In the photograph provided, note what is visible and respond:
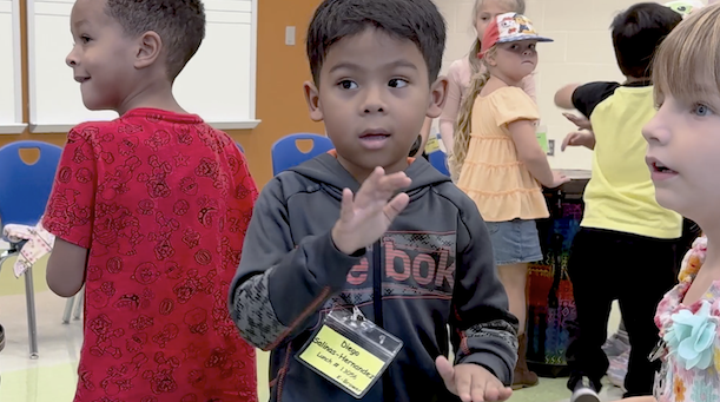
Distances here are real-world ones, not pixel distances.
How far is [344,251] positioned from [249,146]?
633 cm

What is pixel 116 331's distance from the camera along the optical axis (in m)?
1.54

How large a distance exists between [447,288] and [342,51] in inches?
12.6

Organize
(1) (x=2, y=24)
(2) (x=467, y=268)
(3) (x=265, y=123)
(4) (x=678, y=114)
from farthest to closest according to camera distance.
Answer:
(3) (x=265, y=123), (1) (x=2, y=24), (2) (x=467, y=268), (4) (x=678, y=114)

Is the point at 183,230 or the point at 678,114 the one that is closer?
the point at 678,114

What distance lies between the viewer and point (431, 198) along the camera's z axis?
54.1 inches

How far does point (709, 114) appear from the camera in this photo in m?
1.09

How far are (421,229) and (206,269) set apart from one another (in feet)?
1.26

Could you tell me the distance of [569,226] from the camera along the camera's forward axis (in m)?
3.99

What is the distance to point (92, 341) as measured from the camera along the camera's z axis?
1542 mm

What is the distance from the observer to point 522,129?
3603mm

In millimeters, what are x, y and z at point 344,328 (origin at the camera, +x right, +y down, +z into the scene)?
(-18, 150, 1283)

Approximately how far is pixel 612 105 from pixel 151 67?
1956 millimetres

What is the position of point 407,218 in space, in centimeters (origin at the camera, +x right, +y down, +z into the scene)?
(6, 2, 135)

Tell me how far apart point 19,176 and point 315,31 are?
2992 mm

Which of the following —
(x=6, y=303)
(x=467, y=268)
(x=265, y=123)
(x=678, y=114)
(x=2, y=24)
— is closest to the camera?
(x=678, y=114)

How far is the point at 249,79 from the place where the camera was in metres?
7.27

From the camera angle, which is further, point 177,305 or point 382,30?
point 177,305

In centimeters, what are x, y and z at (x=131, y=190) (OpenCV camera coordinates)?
(-33, -2, 154)

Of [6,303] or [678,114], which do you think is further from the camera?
[6,303]

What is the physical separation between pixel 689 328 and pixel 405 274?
35cm

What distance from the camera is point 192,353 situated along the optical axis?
1566mm

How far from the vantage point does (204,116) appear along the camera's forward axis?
692 cm
